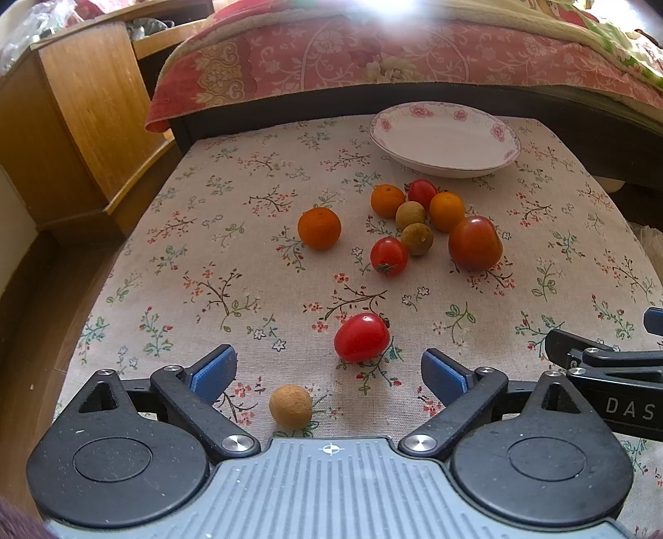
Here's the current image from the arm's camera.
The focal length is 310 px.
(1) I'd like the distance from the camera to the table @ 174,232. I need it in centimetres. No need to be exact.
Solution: ~30 cm
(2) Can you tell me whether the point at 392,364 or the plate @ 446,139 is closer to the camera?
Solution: The point at 392,364
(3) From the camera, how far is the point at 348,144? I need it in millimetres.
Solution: ~371 mm
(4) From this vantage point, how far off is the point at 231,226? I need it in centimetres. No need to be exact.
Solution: ~30 cm
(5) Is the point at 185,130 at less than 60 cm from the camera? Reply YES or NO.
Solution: YES
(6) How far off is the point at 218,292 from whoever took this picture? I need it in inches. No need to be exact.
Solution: ~10 in
